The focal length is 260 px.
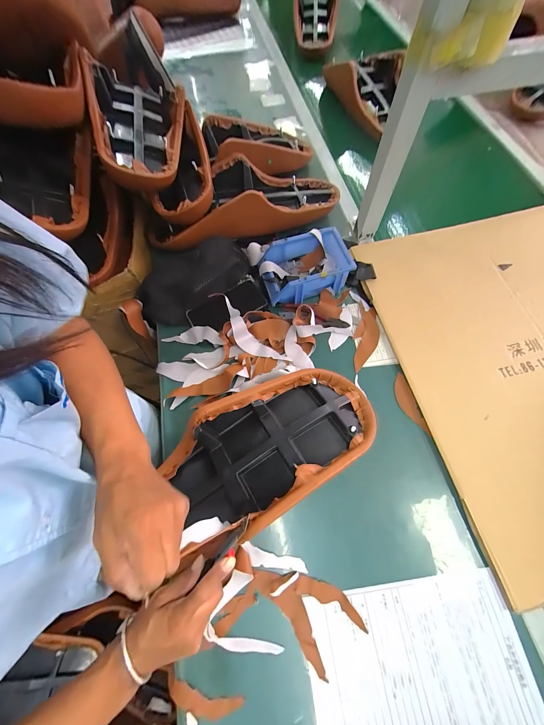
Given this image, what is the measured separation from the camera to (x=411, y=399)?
1.654 feet

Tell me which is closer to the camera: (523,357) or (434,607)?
(434,607)

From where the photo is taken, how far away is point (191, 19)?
1549 mm

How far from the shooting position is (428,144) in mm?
1297

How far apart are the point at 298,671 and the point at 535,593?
1.170ft

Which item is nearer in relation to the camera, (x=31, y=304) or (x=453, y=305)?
(x=31, y=304)

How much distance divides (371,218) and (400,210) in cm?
131.1

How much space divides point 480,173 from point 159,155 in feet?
5.66

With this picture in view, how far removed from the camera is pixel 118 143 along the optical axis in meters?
0.49

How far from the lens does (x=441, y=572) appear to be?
1.296 ft

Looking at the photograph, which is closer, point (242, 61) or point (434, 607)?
point (434, 607)

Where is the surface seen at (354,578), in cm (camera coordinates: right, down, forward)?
(12.6, 33.1, 40.3)

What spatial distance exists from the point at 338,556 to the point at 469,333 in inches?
19.57

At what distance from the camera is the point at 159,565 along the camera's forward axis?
0.21 m

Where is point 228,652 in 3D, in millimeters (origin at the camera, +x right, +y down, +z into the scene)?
(-62, 414, 374)

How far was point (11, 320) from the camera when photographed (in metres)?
0.19

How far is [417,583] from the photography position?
0.40 metres

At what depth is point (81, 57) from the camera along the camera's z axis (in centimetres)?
48.2

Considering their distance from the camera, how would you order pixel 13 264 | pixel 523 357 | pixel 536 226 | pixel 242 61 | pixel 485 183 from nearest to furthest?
pixel 13 264, pixel 523 357, pixel 536 226, pixel 242 61, pixel 485 183

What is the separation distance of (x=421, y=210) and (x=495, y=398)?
162.4 centimetres

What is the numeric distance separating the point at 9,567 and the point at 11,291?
182 mm

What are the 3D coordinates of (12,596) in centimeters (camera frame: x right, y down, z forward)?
(-19.2, 17.2, 19.3)

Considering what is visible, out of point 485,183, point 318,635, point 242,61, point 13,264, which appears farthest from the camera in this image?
point 485,183
